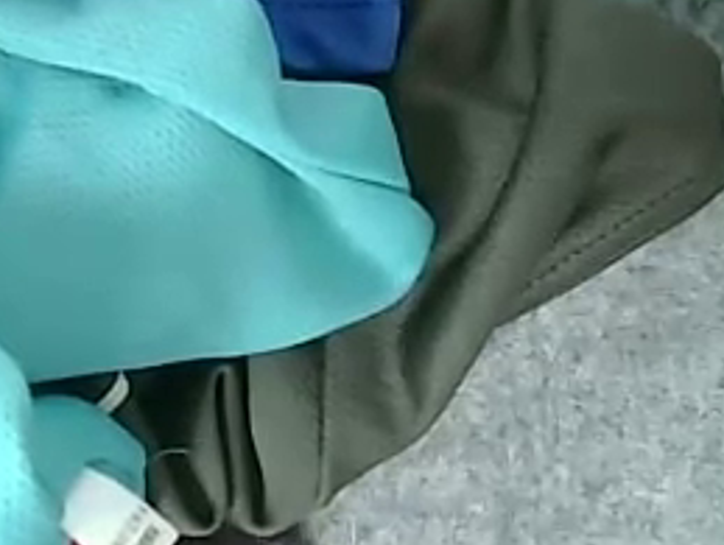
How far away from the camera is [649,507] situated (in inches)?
9.12

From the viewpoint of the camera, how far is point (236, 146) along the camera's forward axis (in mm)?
167

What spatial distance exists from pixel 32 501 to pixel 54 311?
37mm

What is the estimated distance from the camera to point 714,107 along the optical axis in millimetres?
199

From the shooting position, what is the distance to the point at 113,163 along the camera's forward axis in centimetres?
16.2

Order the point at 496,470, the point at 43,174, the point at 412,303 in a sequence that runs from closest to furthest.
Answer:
the point at 43,174, the point at 412,303, the point at 496,470

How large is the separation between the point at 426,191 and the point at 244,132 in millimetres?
53

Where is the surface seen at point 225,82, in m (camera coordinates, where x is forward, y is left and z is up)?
(0.162, 0.017, 0.024)

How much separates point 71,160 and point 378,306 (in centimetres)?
6.0

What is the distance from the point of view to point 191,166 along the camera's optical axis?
16.5 centimetres

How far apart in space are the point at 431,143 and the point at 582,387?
0.187ft

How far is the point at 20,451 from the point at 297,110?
0.062m

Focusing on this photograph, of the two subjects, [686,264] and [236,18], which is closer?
[236,18]

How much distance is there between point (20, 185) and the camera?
159mm

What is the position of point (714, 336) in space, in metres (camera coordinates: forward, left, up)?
(0.227, -0.064, -0.012)

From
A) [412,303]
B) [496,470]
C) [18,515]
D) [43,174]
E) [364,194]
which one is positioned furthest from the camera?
[496,470]

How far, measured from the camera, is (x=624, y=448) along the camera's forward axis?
232 mm

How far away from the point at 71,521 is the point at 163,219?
0.134 ft

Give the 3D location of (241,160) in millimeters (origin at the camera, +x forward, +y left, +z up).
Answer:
(168, 16, 15)

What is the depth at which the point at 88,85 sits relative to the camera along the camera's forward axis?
0.530 feet

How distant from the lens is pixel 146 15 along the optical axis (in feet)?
0.534

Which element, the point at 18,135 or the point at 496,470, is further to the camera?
the point at 496,470
